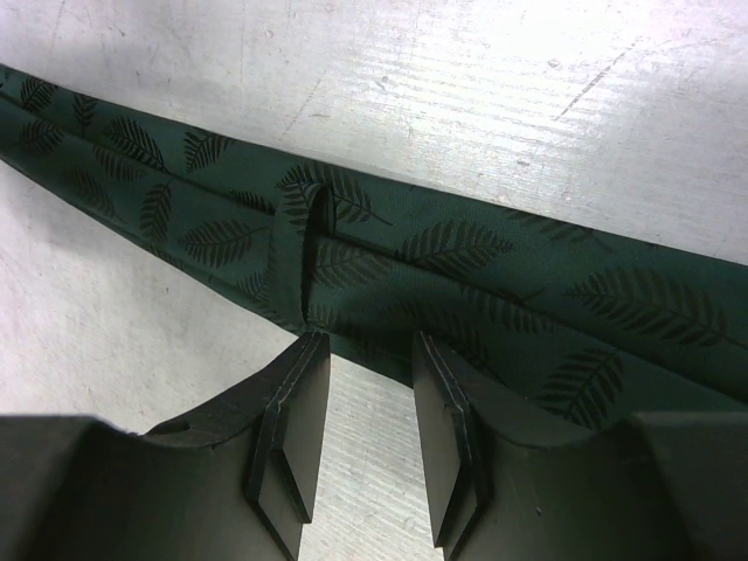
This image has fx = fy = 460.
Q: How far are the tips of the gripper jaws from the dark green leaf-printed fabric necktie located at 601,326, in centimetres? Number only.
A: 7.0
